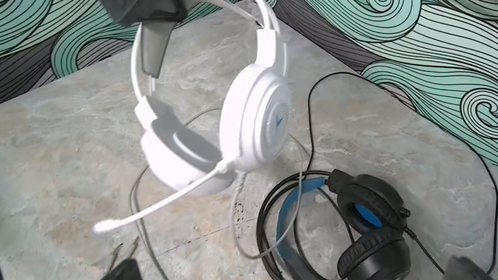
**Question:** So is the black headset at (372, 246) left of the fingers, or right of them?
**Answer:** right

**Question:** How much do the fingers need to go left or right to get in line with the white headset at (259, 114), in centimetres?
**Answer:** Best guess: 2.5 centimetres to the left.

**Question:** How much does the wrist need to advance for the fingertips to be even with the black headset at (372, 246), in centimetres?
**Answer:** That'd be 20.9 centimetres.

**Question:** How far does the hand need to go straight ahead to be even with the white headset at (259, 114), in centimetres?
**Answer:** 16.7 centimetres.

